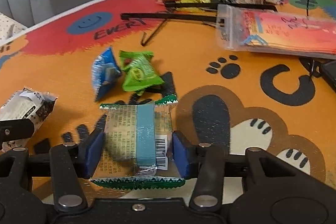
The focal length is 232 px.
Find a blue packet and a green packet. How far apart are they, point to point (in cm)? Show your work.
Blue packet: at (104, 72), depth ~ 24.9 cm
Green packet: at (139, 71), depth ~ 24.9 cm
Gap across the image ~ 3.8 cm
Depth gap = 24.9 - 24.9 = 0.0 cm
Straight-line distance = sqrt(gap across the image**2 + depth gap**2) = sqrt(3.8**2 + 0.0**2) = 3.8 cm
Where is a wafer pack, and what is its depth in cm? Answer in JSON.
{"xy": [24, 108], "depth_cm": 21.0}
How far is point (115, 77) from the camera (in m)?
0.258
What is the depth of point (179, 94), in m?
0.243
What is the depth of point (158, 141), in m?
0.135
